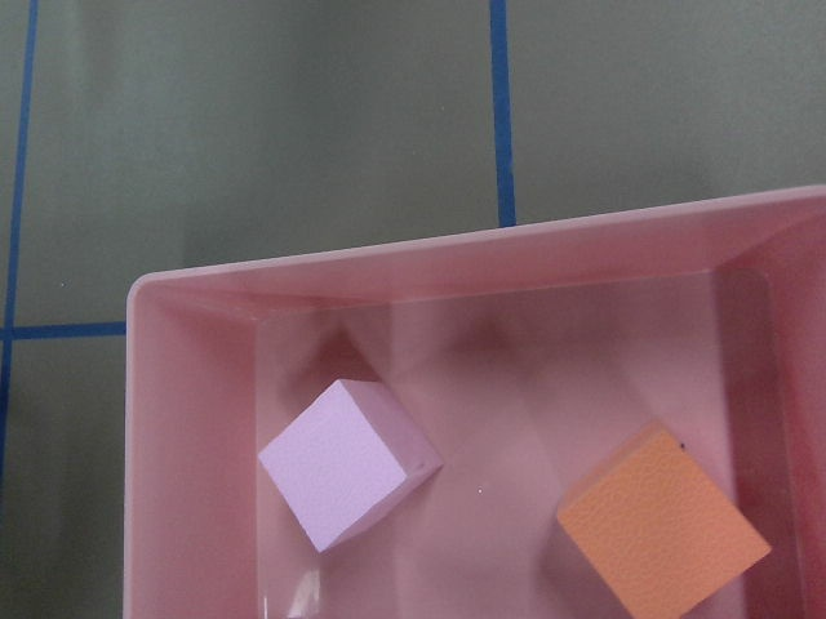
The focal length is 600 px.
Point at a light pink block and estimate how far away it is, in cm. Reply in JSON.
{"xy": [354, 454], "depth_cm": 30.2}
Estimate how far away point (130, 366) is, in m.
0.309
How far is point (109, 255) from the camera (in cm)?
45.7
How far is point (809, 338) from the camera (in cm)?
26.9
